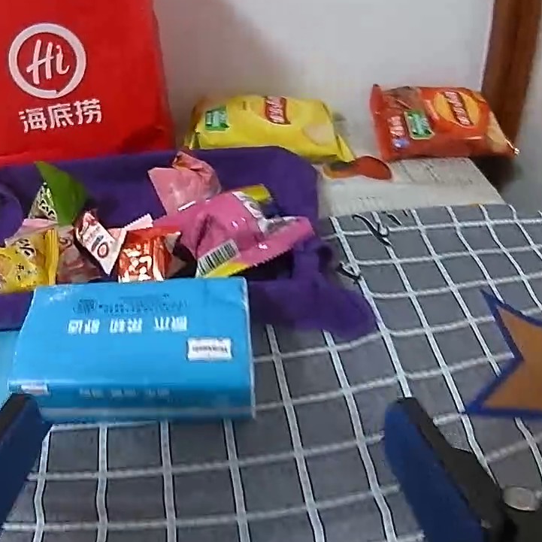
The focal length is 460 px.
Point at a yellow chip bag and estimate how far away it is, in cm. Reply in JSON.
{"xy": [269, 124], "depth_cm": 50.6}
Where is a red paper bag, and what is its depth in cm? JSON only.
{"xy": [55, 56], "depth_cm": 41.0}
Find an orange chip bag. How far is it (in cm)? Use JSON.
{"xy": [438, 124], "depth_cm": 50.8}
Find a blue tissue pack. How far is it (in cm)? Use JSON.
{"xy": [137, 346], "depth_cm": 27.6}
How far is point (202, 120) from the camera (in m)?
0.504
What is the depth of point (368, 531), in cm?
23.2
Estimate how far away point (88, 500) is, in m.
0.260
